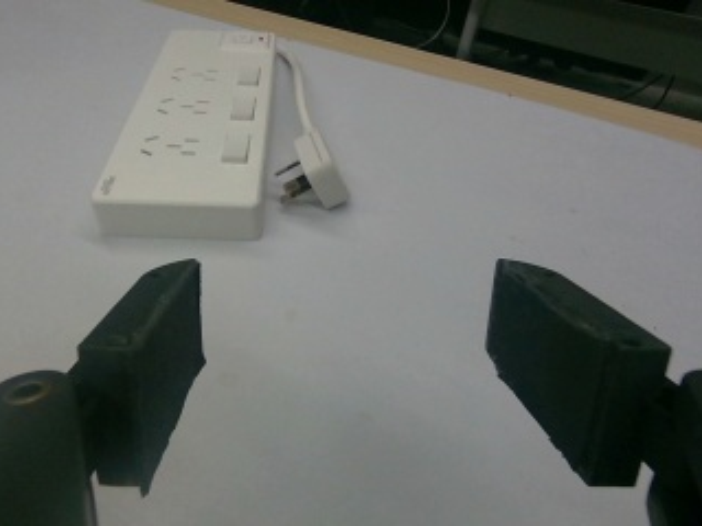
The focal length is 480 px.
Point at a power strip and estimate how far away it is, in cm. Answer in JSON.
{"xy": [180, 180], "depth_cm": 25.2}
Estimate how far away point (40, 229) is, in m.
0.26
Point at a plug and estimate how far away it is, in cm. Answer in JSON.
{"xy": [321, 180], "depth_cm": 25.7}
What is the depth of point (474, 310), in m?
0.23
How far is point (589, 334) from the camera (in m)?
0.07
